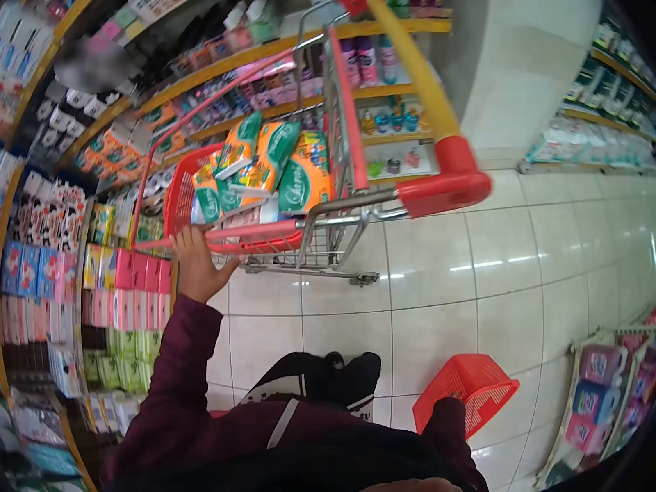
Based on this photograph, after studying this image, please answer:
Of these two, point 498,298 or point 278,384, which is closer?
point 278,384

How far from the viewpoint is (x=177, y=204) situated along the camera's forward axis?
2.028ft

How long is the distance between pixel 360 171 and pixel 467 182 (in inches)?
4.61

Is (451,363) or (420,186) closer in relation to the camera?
(420,186)

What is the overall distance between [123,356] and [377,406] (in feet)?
4.285

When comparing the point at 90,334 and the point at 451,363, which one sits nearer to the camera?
the point at 451,363

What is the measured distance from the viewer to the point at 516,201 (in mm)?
1045

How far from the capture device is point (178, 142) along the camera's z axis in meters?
0.792

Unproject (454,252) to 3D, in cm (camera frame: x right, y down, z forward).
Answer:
(59.1, 3.3, 106.6)

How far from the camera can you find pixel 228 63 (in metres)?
0.475

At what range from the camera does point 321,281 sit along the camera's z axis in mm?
1198

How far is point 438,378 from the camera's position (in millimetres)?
760

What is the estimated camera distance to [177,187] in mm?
596

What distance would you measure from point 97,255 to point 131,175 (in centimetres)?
40.8

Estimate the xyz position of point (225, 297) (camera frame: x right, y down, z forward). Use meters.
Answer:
(-0.546, 0.277, 1.254)

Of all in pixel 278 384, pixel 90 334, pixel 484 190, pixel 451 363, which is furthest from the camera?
pixel 90 334

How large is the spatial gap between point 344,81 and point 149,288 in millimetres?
1332

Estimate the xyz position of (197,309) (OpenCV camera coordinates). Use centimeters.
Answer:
(-19.5, 9.8, 33.5)

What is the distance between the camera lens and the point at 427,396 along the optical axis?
767 millimetres

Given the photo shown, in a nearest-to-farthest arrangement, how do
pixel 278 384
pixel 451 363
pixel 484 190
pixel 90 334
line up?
pixel 484 190
pixel 278 384
pixel 451 363
pixel 90 334

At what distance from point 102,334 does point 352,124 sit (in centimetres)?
170.2

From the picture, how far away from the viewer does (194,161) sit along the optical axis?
635 millimetres

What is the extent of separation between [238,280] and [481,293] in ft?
3.948
